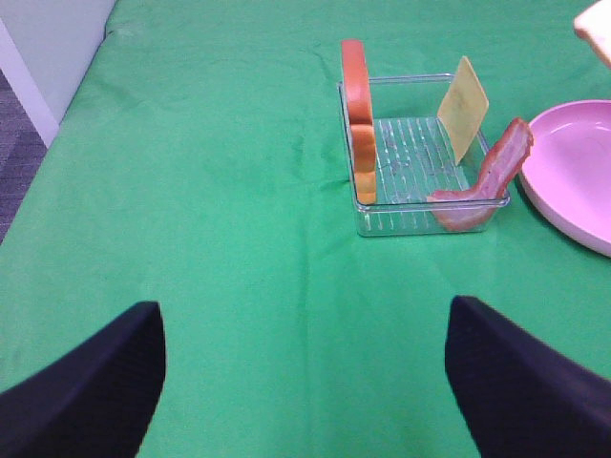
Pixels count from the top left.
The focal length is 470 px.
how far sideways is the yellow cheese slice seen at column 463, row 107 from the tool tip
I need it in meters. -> right 0.169 m
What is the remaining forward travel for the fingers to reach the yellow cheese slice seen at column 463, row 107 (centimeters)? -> 38.4 cm
